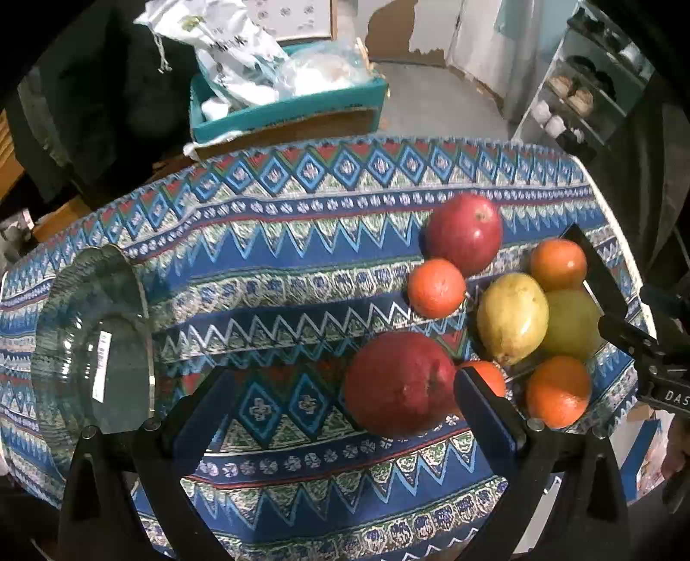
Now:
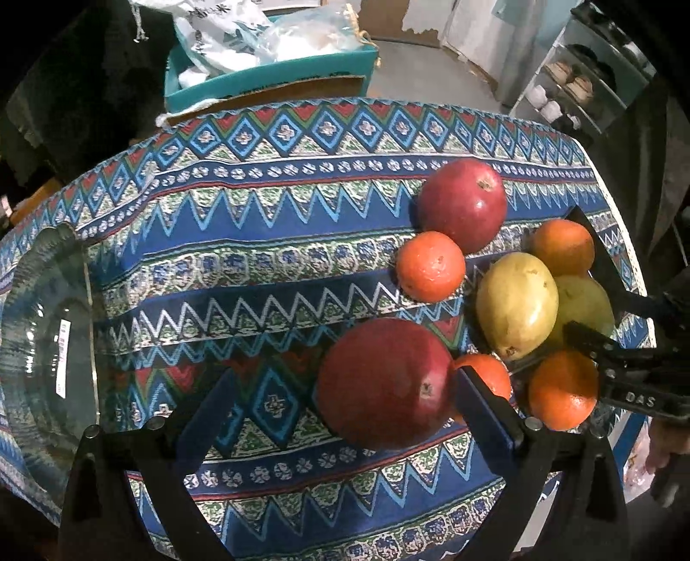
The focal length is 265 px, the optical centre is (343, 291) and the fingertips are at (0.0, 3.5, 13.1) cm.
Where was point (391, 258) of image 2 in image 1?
[403, 282]
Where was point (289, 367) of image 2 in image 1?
[319, 373]
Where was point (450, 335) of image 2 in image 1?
[454, 346]
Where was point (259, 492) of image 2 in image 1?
[291, 479]
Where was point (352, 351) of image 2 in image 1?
[371, 359]
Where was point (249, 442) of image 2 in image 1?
[285, 434]
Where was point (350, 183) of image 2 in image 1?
[368, 217]
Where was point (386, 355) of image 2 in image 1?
[398, 362]
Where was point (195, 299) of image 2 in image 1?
[240, 316]
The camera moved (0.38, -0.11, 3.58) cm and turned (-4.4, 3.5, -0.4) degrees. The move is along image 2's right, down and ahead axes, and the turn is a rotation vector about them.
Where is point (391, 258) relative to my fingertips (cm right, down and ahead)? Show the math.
Same point in image 1: (403, 282)
Lens distortion: small
Corrected for the turn = (403, 282) rotated by (4.4, -3.5, 0.4) degrees = (387, 262)
Shift in x = 387 - 391 = -4 px, too small to triangulate
Depth: about 18.9 cm
Right of the camera = (x - centre x) * depth / focal length = (391 - 343) * 18.9 / 265 = 3.4 cm
Down from the camera = (y - centre y) * depth / focal length = (258 - 291) * 18.9 / 265 = -2.4 cm
Offset = (right, down, depth) - fingertips = (3.4, -2.4, 18.9) - (0.0, 3.5, 13.1) = (3.4, -5.9, 5.8) cm
Is that point where the fingertips would close? no
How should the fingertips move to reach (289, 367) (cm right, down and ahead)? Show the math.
Same point in image 1: (319, 373)
Lens distortion: small
Corrected for the turn = (319, 373) rotated by (4.4, -3.5, 0.4) degrees = (303, 351)
Shift in y = 351 - 367 = -16 px
Pixels from centre = 351 - 291 = 60 px
Depth = (focal length * move down - pixels from centre * move ahead) / shift = (265 * (-0.11) - 60 * 3.58) / (-16) = (-29.15 - 214.8) / (-16) = -243.95 / (-16) = 15.2 cm
Right of the camera: about -3.2 cm
Down from the camera: about 4.6 cm
Offset = (right, down, depth) - fingertips = (-3.2, 4.6, 15.2) - (0.0, 3.5, 13.1) = (-3.2, 1.1, 2.1) cm
Is that point where the fingertips would close? no
